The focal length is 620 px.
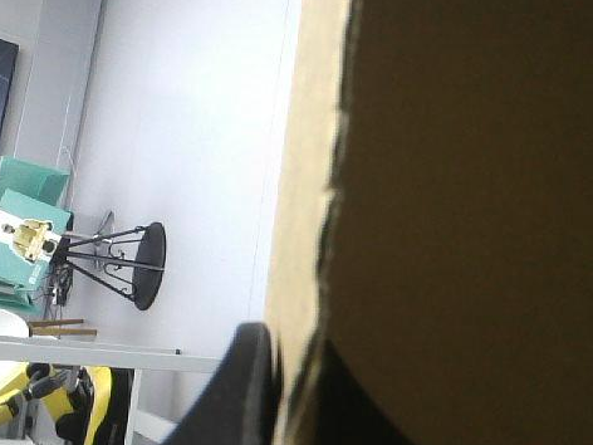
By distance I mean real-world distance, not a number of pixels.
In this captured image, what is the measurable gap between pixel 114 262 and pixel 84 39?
1693 millimetres

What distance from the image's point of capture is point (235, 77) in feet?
8.740

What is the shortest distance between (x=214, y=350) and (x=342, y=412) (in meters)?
2.523

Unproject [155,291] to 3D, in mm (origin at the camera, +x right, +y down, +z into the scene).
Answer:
(-695, 337, 3047)

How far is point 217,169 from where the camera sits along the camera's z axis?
105.79 inches

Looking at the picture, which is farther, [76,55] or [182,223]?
[76,55]

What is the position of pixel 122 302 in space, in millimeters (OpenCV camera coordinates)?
(-939, 431, 3342)

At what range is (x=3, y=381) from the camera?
3259mm

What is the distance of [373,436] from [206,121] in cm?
282.3

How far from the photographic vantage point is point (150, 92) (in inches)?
134.11

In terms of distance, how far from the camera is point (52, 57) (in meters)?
4.052

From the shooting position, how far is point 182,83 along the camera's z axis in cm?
307.6

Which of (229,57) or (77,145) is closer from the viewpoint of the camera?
(229,57)

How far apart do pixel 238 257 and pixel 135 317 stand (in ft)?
3.289

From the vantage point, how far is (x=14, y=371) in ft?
10.787

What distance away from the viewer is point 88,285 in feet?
12.508
